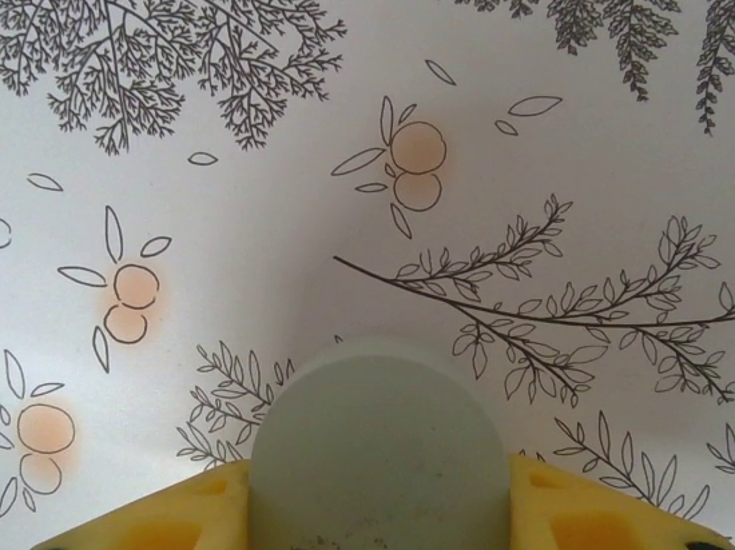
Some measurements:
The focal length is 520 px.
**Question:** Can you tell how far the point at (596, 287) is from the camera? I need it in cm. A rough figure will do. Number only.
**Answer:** 10

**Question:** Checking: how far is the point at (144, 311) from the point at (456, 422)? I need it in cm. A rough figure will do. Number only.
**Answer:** 7

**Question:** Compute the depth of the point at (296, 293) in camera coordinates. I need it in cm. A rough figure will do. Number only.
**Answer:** 10

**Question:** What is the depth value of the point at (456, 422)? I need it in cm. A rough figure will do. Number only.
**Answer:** 8

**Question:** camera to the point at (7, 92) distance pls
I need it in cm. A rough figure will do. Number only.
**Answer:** 10

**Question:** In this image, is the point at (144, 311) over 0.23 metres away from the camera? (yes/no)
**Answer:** No

